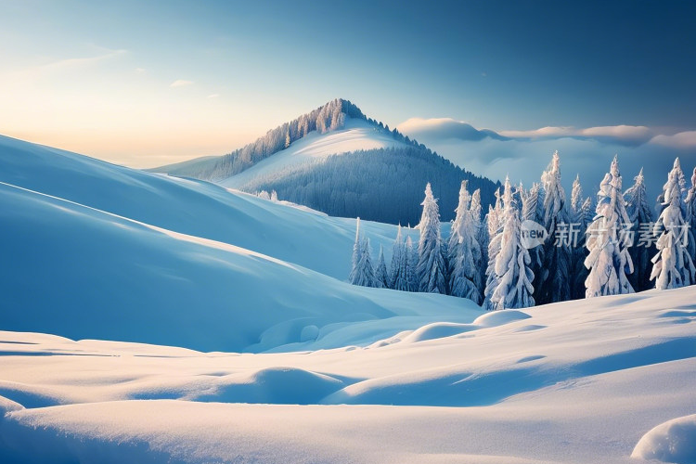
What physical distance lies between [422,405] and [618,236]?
3236 centimetres

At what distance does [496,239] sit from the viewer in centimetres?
3080

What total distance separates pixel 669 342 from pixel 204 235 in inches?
1418

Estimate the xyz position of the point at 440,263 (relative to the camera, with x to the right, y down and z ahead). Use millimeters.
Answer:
(9144, 3096, 41221)

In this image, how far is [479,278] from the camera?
1571 inches

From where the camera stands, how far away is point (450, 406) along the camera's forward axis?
3961 millimetres

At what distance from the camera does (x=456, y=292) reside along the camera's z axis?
39347 millimetres

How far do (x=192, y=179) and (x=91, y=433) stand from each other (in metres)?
55.0

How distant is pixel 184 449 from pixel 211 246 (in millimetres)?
18789

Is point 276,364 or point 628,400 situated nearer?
point 628,400

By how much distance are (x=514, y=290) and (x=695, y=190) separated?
2066cm

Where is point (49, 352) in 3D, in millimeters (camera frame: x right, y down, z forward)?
(-4980, 2011, 7054)

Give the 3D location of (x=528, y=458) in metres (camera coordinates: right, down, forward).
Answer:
(1.16, 1.46, 2.65)

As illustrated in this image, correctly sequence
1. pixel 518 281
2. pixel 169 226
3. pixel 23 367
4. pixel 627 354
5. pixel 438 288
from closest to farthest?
pixel 627 354 → pixel 23 367 → pixel 518 281 → pixel 169 226 → pixel 438 288

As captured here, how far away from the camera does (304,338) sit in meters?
15.0

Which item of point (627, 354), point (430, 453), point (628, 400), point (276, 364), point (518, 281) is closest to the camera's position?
point (430, 453)

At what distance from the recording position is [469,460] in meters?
2.60

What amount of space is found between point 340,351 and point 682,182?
37282mm

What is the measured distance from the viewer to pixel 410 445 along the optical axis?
2.90 meters

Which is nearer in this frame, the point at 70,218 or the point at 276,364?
the point at 276,364

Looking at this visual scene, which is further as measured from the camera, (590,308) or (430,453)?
(590,308)

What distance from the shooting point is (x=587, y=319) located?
8.64 meters

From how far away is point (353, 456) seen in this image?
106 inches
